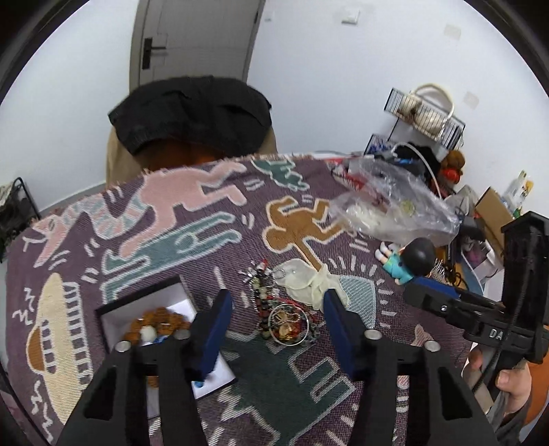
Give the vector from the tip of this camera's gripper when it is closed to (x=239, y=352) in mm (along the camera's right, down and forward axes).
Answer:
(-40, 91, 76)

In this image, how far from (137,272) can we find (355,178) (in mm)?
421

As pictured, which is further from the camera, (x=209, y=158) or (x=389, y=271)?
(x=209, y=158)

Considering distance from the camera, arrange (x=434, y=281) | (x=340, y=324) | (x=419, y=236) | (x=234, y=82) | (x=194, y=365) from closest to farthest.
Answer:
(x=194, y=365), (x=340, y=324), (x=434, y=281), (x=419, y=236), (x=234, y=82)

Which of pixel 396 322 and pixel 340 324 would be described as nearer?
pixel 340 324

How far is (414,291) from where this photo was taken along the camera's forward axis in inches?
5.63

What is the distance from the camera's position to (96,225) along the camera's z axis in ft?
0.852

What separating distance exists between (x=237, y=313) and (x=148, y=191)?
0.258 m

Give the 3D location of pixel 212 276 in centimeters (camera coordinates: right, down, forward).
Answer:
(-8.3, 4.9, 26.2)

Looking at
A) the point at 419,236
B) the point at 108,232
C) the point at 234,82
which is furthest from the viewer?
the point at 234,82

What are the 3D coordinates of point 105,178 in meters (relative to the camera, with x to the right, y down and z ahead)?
(-1.332, -0.467, 1.193)

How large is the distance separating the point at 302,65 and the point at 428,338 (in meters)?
1.290

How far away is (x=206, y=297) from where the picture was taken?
241mm

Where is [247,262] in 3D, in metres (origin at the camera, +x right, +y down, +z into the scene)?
(-0.040, 0.033, 0.288)

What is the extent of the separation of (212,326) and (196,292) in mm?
174

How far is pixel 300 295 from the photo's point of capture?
262 millimetres

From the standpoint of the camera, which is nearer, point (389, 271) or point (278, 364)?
point (278, 364)

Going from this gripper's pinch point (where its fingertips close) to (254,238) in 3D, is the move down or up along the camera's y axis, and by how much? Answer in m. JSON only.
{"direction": "up", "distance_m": 0.035}

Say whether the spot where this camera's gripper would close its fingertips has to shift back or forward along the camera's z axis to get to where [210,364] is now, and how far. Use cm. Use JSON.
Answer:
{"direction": "back", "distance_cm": 5.8}

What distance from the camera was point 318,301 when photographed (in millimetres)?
258

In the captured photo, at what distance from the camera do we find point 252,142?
556 millimetres

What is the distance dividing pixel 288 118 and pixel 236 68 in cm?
67.5

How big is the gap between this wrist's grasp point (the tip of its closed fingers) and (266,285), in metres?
0.136

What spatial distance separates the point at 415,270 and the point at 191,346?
12.73 inches

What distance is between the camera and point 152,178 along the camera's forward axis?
320 mm

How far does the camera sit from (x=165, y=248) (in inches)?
10.67

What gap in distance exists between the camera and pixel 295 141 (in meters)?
1.164
